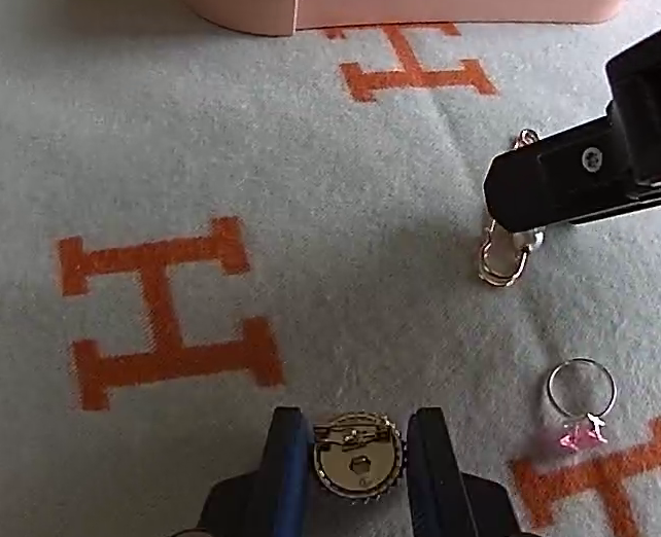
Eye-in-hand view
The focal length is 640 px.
camera depth of point column 229, row 26:
18.6 cm
depth to the pink charm:
13.9 cm
point column 135, row 109 z distance from camera:
16.8 cm
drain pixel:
No drain in this image
